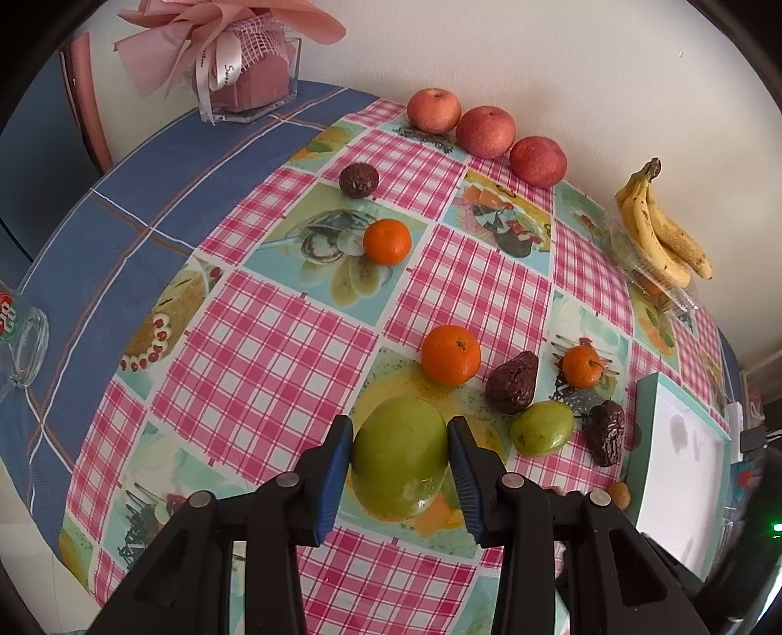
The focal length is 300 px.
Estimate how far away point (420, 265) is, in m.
0.232
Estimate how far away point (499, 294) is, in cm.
23.8
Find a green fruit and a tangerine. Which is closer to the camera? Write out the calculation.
Green fruit: pixel (400, 446), depth ≈ 10.1 cm
Tangerine: pixel (452, 349), depth ≈ 17.6 cm
Compare the depths: 10.1 < 17.6
Closer: green fruit
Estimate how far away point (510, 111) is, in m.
0.312
